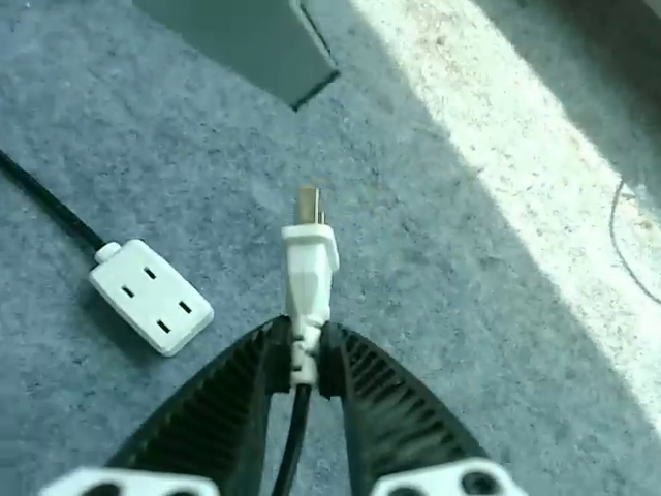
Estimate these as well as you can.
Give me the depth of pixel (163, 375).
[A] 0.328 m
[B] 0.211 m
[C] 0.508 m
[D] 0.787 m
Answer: [B]
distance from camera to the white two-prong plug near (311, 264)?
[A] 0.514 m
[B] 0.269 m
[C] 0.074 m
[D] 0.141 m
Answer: [D]
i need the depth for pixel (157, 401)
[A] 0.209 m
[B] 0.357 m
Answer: [A]
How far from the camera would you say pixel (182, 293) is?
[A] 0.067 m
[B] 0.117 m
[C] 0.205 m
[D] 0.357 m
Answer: [C]
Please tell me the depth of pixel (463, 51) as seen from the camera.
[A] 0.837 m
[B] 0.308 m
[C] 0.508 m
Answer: [B]
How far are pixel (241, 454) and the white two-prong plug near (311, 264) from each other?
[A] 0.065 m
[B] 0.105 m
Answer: [A]
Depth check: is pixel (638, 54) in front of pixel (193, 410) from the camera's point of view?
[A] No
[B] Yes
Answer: [A]
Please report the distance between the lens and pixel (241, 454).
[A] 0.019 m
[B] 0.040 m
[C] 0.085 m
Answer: [C]
